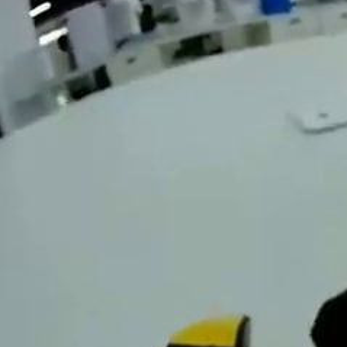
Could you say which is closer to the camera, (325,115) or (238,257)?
(238,257)

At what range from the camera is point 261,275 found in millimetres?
170

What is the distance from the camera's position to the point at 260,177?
0.840 ft

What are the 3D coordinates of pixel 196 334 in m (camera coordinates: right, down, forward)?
(0.004, 0.052, 0.093)

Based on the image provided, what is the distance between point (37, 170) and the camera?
1.641ft

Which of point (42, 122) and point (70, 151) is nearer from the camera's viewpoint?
point (70, 151)

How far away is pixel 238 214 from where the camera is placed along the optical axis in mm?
226

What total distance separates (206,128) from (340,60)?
33.9 centimetres

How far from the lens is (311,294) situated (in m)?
0.146

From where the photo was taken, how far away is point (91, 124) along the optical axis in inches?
23.83

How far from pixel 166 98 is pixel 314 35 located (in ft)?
6.148

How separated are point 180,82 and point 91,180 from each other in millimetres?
372

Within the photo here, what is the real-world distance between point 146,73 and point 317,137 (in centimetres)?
200.6

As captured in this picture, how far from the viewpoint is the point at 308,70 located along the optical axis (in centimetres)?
48.8

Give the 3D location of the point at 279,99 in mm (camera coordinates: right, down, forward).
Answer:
(141, -104, 399)

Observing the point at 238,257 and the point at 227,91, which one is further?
the point at 227,91

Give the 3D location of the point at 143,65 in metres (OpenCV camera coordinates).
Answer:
(-0.261, -0.742, 2.116)

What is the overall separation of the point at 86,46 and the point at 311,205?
2251mm

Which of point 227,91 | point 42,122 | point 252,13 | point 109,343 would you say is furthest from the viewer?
point 252,13

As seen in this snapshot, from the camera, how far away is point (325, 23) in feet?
6.168

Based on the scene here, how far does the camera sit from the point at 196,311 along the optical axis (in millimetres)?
167

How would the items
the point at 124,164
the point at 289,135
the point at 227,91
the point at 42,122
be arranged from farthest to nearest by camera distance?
the point at 42,122, the point at 227,91, the point at 124,164, the point at 289,135

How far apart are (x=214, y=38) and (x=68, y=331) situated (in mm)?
5001
